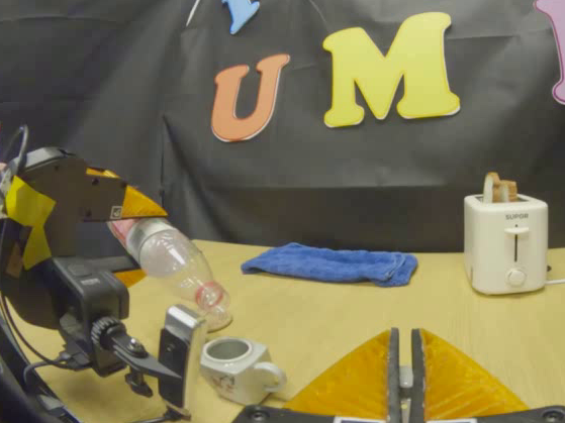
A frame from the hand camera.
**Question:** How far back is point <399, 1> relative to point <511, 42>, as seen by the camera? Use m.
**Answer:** 0.184 metres

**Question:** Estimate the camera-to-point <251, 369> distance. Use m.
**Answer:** 0.259 metres

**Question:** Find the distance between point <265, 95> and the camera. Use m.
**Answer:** 0.963 metres

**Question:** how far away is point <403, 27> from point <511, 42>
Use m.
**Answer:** 0.285 metres

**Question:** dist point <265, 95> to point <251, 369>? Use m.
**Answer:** 0.899 metres

